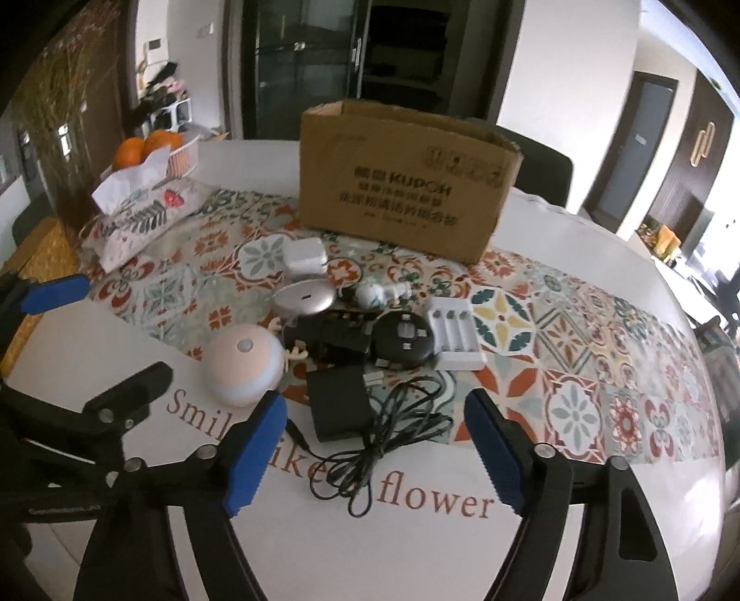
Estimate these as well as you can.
Prompt: Depth reading at the point at (342, 111)?
Response: That's 0.327m.

Prompt: Depth reading at the point at (269, 524)?
Response: That's 0.150m.

Prompt: Depth reading at the point at (341, 178)?
Response: That's 0.276m.

Prompt: Depth reading at the point at (188, 237)?
Response: That's 0.329m.

